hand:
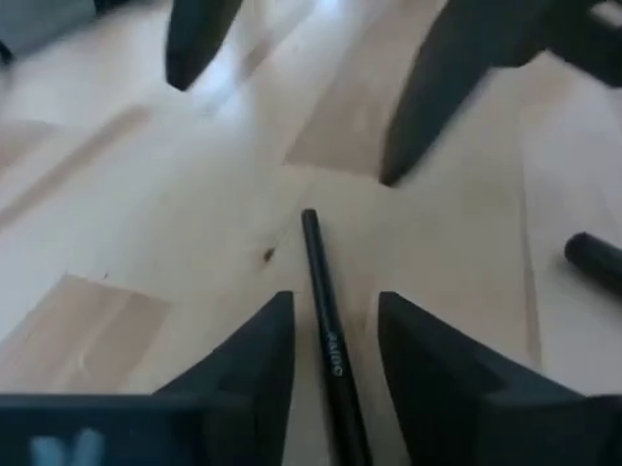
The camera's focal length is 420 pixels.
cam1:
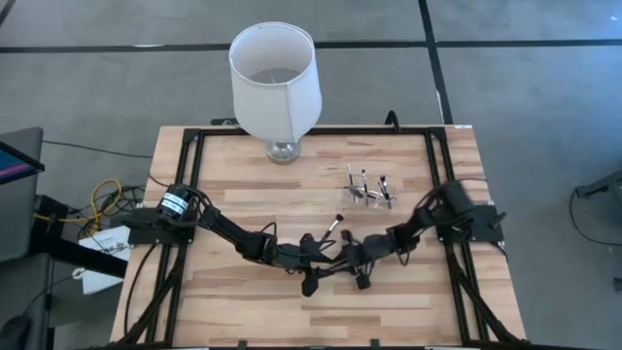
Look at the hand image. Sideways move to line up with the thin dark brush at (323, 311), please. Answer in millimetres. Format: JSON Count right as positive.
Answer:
{"right_mm": -4}
